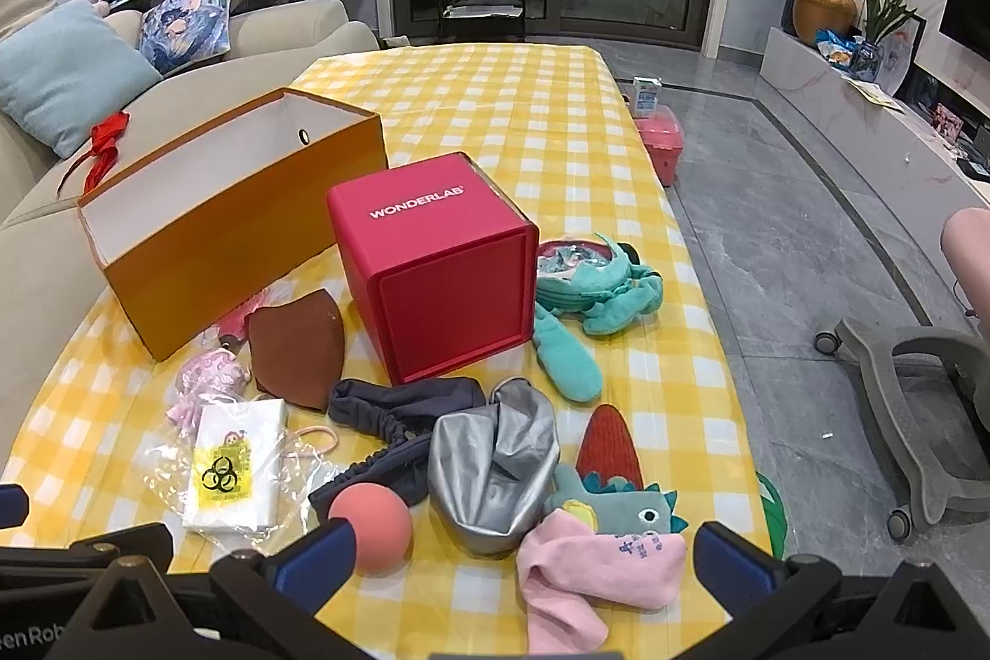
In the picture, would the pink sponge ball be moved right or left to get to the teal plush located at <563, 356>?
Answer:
Right
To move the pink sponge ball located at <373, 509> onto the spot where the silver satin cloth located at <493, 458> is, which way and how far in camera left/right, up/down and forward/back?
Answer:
2.5 inches right / 0.9 inches up / 1.7 inches forward
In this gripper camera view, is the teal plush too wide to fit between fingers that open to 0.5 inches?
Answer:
Yep
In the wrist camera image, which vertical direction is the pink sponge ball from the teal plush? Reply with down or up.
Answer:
Down
